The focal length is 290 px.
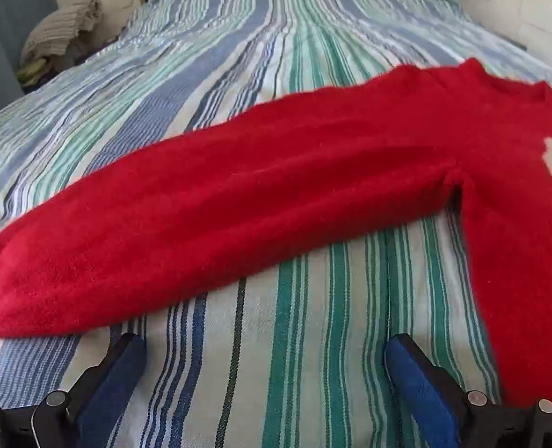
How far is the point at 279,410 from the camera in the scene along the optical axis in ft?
0.237

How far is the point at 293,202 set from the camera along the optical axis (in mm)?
120

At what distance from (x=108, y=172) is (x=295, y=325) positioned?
14.8 centimetres

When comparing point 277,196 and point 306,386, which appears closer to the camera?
point 306,386

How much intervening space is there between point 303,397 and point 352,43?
1.386 ft

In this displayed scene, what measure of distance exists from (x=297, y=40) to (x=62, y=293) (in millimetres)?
417

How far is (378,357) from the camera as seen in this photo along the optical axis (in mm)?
82

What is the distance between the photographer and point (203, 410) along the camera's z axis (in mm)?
73

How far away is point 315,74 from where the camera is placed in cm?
24.2

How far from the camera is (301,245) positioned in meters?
0.110

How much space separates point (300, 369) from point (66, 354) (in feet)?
0.306

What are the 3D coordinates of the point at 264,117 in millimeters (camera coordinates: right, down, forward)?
(-7, -69, 179)

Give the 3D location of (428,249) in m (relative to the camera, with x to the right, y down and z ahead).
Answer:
(0.064, 0.009, 0.108)

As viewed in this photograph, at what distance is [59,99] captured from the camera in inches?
16.15

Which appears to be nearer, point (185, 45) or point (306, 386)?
point (306, 386)

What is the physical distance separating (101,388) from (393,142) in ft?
0.530

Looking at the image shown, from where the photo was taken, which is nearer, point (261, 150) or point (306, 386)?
point (306, 386)

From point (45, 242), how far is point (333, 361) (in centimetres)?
15.8

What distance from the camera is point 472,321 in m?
0.084

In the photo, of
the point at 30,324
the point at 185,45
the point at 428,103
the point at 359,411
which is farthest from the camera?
the point at 185,45

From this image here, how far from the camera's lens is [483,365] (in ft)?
0.237

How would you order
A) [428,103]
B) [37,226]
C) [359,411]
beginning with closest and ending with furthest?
[359,411] → [37,226] → [428,103]

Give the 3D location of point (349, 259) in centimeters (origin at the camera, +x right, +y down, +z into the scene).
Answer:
(2.8, 1.3, 10.7)
